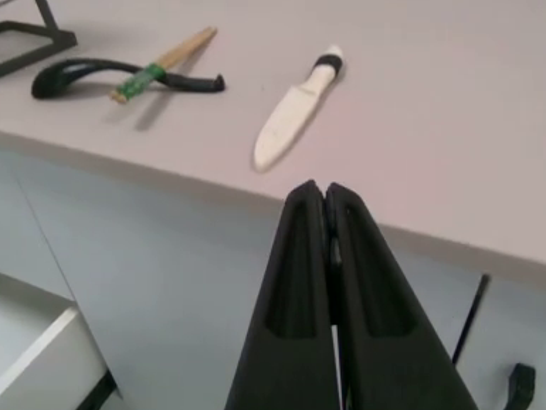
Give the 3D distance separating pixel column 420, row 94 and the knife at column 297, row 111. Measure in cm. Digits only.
12.2
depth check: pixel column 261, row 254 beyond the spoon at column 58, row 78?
no
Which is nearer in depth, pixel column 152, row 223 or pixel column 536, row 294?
pixel column 536, row 294
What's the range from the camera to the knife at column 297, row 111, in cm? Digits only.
37.5
